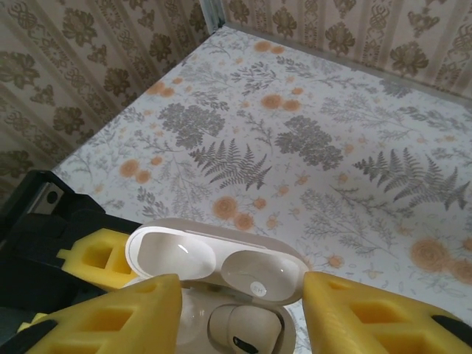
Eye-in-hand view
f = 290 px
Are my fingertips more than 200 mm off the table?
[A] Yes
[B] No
[A]
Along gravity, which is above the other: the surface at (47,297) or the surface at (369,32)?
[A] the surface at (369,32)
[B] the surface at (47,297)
[B]
